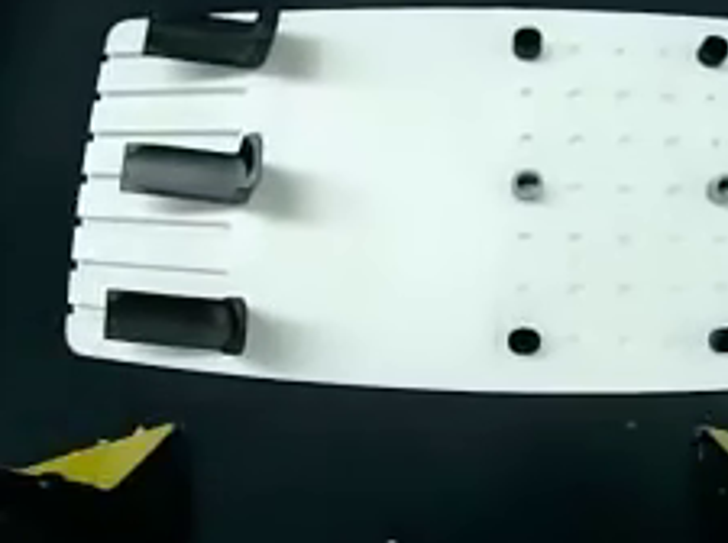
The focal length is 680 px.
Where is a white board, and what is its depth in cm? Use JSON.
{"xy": [383, 256], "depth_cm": 26.8}
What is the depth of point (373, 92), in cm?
28.3
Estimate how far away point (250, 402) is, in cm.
26.5
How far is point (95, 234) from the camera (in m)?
0.28
